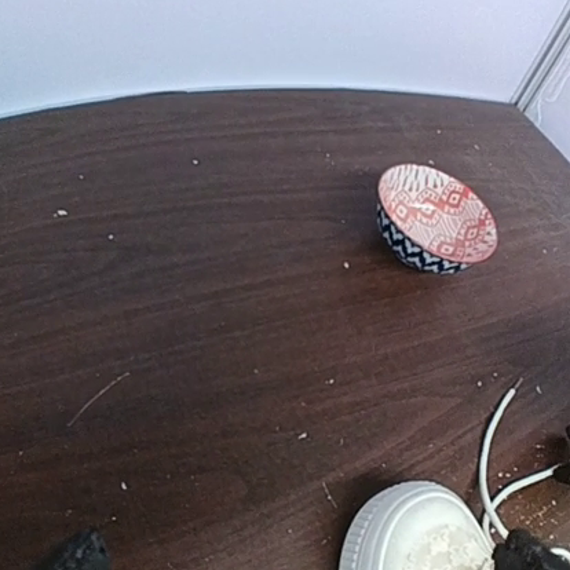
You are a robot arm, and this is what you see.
Which direction, left or right, would a camera pan that heads away from the small red patterned bowl seen at (438, 226)? Answer in JSON.
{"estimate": "left"}
Is the small red patterned bowl seen at (438, 226) neither left of the centre nor in the exact middle of the photo? Answer in JSON.
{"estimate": "yes"}
If this photo were mirrored left to right, would the shoe end up on the left half? Answer in JSON.
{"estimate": "yes"}
After a quarter turn to the right, which edge would the shoe be closer to, the bottom or top? Answer in JSON.
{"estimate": "bottom"}
